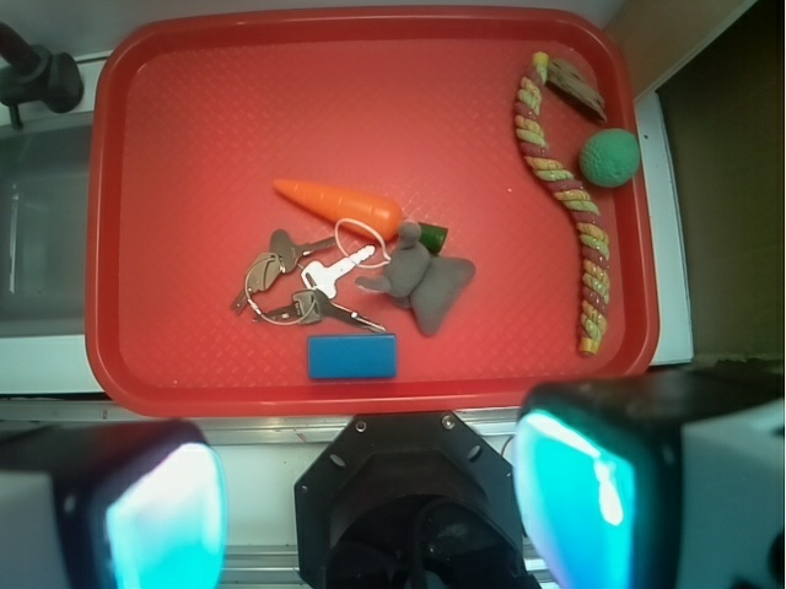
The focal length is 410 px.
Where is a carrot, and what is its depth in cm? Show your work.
Position in the image: (345, 206)
Endpoints: (277, 191), (400, 225)
Span in pixels = sqrt((400 - 277)^2 + (225 - 191)^2) = 128 px
Actual span: about 9.9 cm
Distance from the camera = focal length * actual span / span in pixels = 410 * 9.9 / 128 = 31.7 cm
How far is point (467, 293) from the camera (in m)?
0.316
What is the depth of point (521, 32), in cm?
32.5
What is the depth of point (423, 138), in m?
0.324
